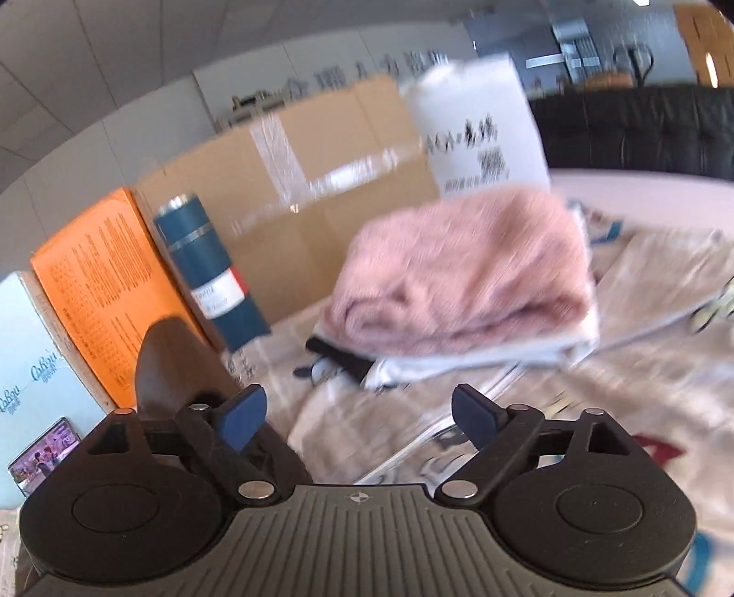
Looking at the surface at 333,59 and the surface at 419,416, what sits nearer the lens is the surface at 419,416.
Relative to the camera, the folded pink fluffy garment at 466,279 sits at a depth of 9.3 in.
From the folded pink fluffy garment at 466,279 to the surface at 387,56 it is 187.7 in.
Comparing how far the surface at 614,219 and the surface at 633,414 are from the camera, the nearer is the surface at 633,414.
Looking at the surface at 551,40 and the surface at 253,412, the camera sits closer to the surface at 253,412.
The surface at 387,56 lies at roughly 148.4 in from the camera.
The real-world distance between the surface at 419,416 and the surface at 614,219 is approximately 11.7 in.
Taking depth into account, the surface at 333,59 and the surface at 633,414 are 178.7 in apart.
